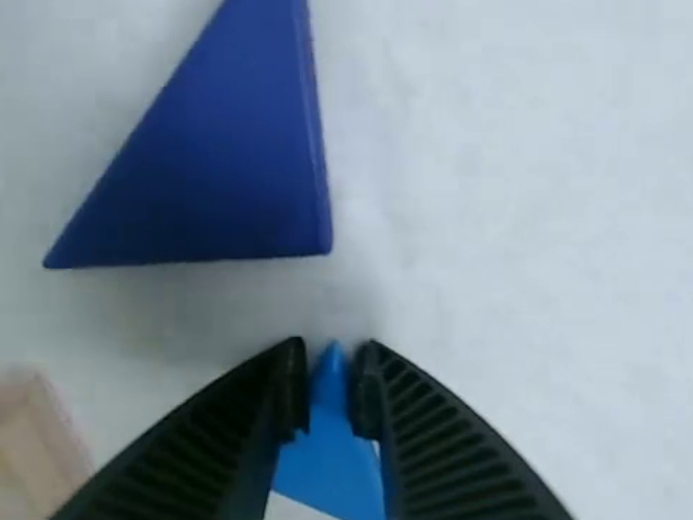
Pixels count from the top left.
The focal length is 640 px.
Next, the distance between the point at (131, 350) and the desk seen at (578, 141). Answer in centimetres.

About 8.9cm, straight-line.

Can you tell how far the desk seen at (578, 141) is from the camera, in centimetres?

Its depth is about 10.3cm.

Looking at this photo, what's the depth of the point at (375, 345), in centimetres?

12.1cm from the camera.

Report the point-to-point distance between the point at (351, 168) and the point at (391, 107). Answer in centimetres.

Around 1.2cm, point to point.

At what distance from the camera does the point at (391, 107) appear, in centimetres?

It's about 10.0cm away.

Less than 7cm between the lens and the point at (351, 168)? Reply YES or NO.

NO.

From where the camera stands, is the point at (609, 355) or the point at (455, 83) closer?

The point at (455, 83) sits closer.

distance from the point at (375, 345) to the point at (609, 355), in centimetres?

approx 4.3cm

